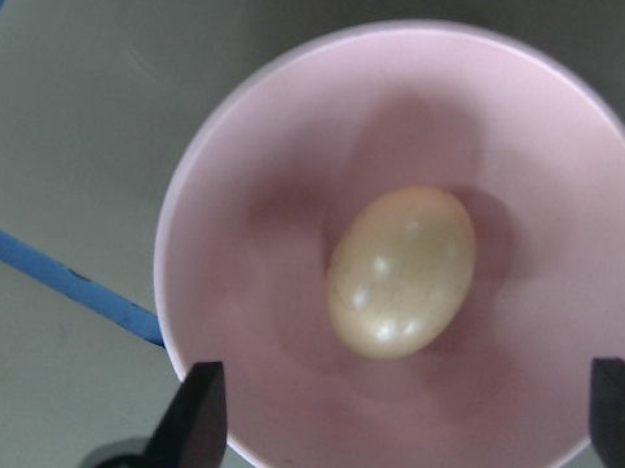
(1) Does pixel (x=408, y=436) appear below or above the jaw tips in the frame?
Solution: below
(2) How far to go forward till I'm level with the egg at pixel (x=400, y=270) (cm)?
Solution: 2.0 centimetres
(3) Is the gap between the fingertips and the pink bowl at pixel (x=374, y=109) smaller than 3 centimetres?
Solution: no
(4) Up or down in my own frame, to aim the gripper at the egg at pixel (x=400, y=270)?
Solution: up
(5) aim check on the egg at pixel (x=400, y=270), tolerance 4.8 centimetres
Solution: yes
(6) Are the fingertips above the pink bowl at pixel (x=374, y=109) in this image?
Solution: no
